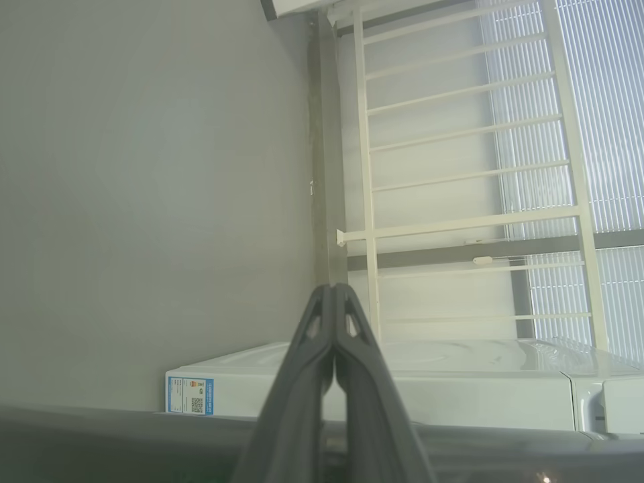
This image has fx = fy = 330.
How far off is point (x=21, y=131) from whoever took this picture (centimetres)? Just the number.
48.0

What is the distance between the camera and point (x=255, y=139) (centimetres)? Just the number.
109.3

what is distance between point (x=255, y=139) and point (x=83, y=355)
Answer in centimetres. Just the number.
78.1

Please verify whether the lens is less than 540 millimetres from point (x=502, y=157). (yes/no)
No.

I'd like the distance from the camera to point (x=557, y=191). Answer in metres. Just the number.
1.149

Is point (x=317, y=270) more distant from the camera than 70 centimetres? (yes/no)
Yes.

